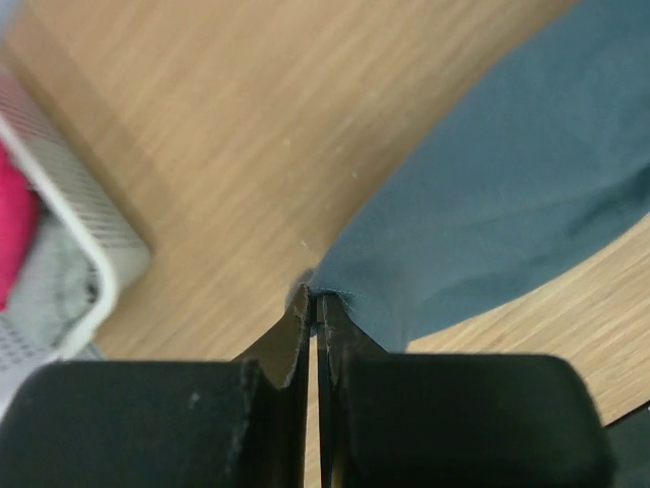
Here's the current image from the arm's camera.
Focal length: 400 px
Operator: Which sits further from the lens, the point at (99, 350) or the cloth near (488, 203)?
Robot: The point at (99, 350)
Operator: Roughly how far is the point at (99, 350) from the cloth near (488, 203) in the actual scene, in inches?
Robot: 17.9 in
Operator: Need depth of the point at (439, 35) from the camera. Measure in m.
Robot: 0.330 m
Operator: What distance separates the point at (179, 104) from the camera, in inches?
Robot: 15.7 in
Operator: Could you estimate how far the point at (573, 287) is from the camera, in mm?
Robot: 334 mm
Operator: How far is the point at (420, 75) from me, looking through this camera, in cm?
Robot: 33.9 cm
